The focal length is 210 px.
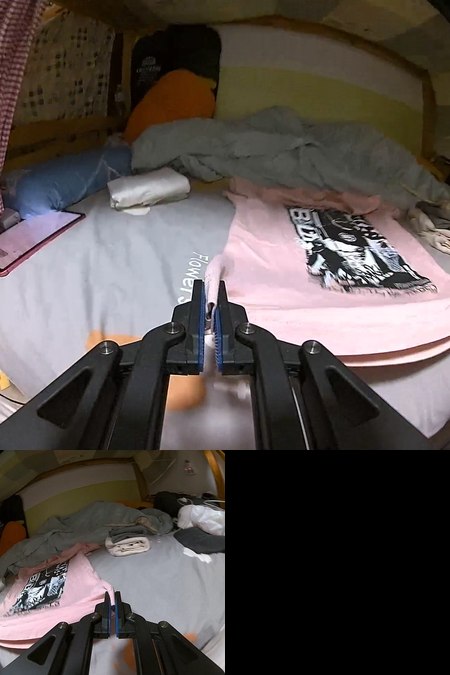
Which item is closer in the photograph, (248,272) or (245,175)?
(248,272)

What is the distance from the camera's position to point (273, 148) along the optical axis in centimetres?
71.5

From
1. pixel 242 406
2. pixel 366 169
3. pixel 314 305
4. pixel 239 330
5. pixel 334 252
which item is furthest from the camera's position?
pixel 366 169

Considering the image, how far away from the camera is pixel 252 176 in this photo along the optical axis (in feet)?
2.232

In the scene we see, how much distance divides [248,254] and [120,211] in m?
0.281

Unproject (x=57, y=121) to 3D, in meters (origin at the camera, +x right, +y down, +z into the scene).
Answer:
(-0.659, -0.429, 0.583)

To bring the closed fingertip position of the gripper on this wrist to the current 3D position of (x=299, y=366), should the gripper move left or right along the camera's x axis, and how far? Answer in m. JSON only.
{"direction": "right", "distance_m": 0.040}

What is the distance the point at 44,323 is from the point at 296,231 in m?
0.414

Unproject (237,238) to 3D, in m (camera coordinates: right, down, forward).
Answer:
(0.020, 0.022, 0.339)

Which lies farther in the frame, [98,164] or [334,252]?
[98,164]

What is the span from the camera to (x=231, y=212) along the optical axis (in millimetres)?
449

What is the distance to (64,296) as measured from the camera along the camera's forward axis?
190 mm

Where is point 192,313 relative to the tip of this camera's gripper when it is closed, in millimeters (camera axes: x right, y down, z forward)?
(-1, 0, -43)

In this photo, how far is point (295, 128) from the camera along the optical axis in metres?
0.892

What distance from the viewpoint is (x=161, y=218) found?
39.3cm

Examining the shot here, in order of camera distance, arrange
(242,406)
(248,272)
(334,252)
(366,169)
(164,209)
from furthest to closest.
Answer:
(366,169), (164,209), (334,252), (248,272), (242,406)

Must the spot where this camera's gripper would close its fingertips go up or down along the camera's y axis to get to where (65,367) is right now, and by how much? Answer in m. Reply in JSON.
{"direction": "down", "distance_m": 0.090}

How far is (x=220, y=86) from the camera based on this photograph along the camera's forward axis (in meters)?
0.991

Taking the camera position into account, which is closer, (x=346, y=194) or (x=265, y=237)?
(x=265, y=237)

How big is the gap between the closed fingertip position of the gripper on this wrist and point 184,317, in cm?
4.5

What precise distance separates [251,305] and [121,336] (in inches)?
5.35

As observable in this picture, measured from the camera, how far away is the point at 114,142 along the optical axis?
0.903m

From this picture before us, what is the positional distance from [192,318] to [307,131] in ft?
3.576

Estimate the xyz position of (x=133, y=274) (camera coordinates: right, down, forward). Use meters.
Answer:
(-0.114, 0.063, 0.244)

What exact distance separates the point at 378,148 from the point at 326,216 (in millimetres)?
634

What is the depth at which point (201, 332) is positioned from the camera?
76 millimetres

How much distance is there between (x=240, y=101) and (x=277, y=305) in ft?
3.591
